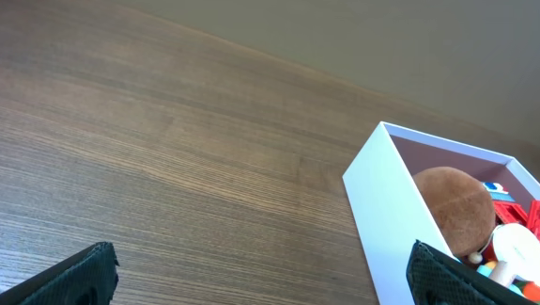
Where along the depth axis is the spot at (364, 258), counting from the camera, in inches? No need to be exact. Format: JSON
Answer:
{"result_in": 12}
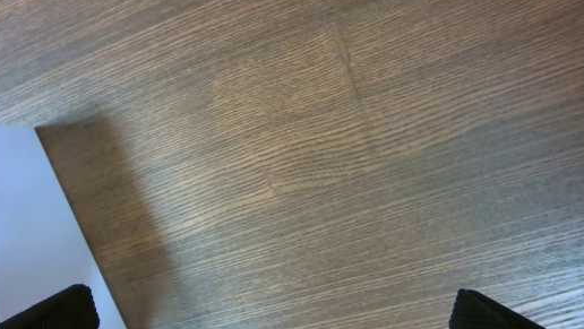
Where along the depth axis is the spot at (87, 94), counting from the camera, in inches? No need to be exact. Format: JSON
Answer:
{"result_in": 10}
